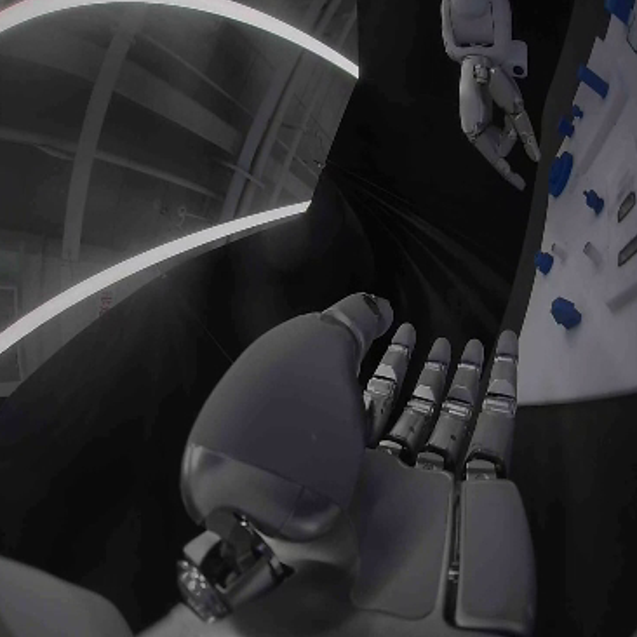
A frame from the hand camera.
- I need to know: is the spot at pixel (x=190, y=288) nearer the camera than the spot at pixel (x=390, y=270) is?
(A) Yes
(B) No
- (A) Yes
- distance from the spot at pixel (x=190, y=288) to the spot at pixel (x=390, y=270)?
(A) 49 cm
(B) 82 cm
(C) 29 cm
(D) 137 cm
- (B) 82 cm
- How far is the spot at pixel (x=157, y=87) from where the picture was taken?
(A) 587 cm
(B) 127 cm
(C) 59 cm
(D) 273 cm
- (B) 127 cm
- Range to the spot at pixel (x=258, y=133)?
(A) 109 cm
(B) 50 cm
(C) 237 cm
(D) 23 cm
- (C) 237 cm
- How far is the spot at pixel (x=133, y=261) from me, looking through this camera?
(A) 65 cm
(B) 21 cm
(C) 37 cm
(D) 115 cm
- (D) 115 cm
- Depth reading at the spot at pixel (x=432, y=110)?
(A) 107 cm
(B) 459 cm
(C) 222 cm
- (A) 107 cm
